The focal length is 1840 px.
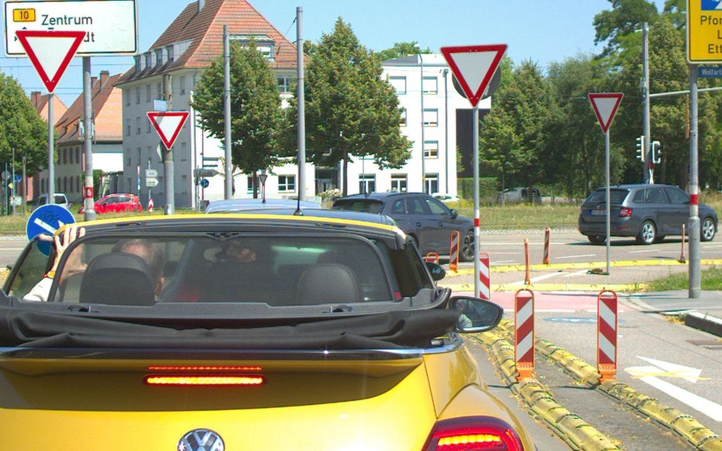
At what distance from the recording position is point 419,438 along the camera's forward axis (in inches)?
179

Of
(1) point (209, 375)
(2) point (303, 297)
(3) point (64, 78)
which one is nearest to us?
(1) point (209, 375)

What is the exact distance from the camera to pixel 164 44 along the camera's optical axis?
25.7 meters

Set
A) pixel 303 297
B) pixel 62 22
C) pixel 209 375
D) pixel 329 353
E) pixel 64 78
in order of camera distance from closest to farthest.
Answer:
pixel 209 375 → pixel 329 353 → pixel 303 297 → pixel 64 78 → pixel 62 22

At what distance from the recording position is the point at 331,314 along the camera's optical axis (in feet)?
18.9

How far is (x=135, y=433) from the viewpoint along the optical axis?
4477 mm

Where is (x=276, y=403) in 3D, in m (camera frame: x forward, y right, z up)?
(4.56, -0.21, -0.44)

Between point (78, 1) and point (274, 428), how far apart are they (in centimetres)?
2150

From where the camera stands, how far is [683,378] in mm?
15615

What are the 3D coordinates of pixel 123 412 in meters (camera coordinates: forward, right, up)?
(4.54, -0.59, -0.46)

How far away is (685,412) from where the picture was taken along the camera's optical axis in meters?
13.1

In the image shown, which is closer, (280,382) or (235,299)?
(280,382)

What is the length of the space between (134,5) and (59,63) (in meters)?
4.35

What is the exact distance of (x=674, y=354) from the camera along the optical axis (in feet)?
58.7

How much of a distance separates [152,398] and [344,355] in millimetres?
516

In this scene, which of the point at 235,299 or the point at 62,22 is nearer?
the point at 235,299

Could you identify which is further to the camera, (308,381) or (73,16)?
(73,16)

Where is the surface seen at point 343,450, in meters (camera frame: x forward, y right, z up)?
(4.48, -0.04, -0.54)

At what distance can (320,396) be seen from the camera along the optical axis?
4583 mm

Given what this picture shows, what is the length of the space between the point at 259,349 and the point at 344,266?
1000 mm

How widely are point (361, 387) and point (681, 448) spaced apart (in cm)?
704

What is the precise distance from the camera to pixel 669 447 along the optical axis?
11.3 m

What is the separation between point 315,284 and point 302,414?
4.16 feet
